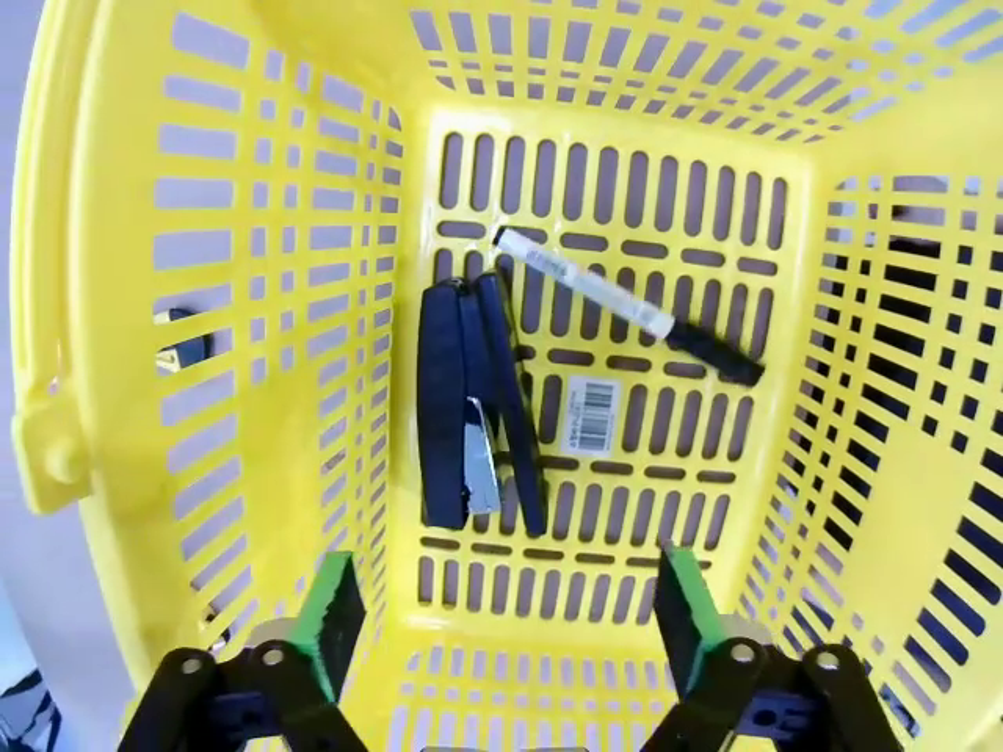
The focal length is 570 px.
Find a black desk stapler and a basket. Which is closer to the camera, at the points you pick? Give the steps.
Black desk stapler: at (467, 367), depth ≈ 24.1 cm
Basket: at (273, 171), depth ≈ 13.7 cm
Comparison: 13.7 < 24.1
Answer: basket
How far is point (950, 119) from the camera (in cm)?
12.8
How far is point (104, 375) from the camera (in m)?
0.090
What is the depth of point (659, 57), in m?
0.160
